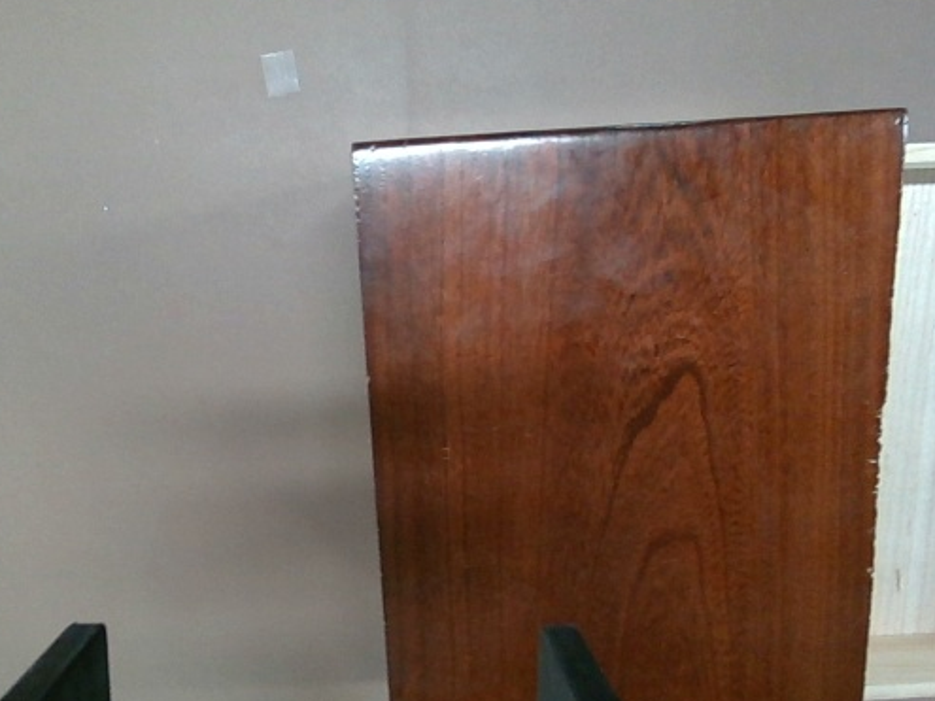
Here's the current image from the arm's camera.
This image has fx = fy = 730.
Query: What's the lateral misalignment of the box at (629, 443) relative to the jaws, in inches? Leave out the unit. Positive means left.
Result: -5.5
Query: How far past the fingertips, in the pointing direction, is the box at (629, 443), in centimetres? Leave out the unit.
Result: 20.4
